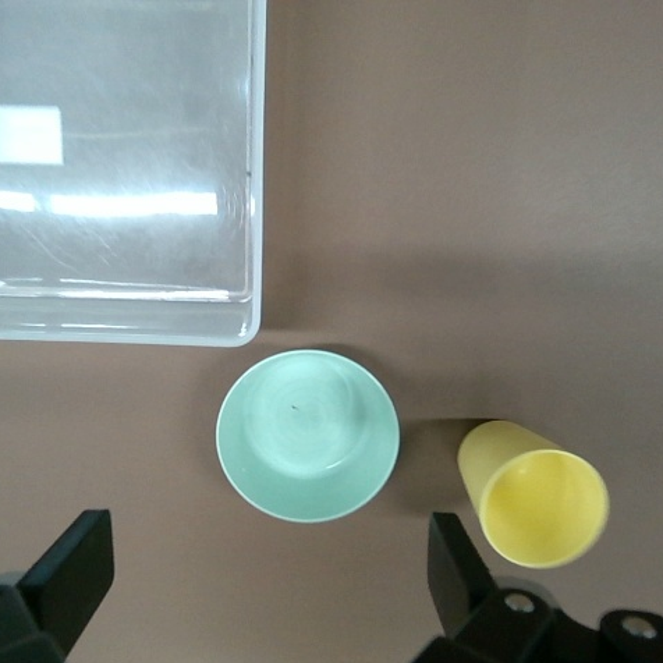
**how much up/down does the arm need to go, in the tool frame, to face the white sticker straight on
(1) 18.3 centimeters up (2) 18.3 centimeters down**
(1)

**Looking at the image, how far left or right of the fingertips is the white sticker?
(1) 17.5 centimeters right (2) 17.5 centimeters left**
(2)

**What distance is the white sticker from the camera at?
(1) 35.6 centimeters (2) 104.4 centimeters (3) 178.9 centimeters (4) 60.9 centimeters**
(1)

